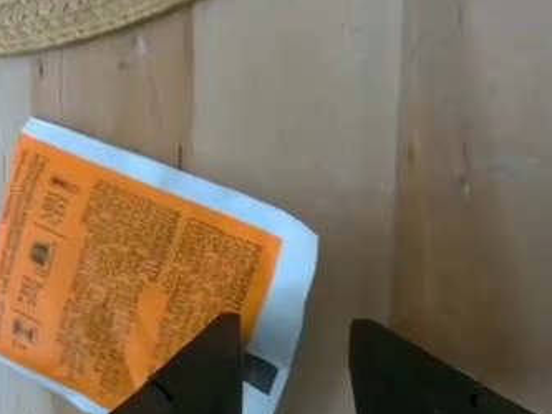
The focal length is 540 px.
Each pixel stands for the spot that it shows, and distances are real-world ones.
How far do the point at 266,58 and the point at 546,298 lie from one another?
74mm

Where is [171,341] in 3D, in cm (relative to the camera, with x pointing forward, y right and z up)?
(11.7, -2.3, -3.0)

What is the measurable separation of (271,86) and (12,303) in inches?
3.27

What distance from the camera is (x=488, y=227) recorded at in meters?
0.106

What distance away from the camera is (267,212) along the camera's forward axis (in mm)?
114

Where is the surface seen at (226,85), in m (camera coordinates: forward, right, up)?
(0.118, -0.011, 0.026)

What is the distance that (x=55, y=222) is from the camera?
0.125 meters

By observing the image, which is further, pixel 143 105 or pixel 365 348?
pixel 143 105

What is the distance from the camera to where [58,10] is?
4.97 inches

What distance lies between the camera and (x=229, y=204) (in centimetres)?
11.5

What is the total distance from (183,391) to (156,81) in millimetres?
76

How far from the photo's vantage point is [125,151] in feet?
0.402

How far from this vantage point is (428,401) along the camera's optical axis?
0.070 m

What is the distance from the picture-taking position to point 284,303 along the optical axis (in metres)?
0.111

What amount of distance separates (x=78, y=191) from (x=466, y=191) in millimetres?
85

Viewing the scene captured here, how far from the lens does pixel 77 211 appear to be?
0.404 feet

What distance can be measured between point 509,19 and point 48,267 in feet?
0.367

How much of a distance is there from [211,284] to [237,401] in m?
0.028

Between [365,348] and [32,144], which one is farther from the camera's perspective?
[32,144]

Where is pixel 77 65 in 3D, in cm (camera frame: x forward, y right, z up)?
(12.8, -4.7, 3.3)
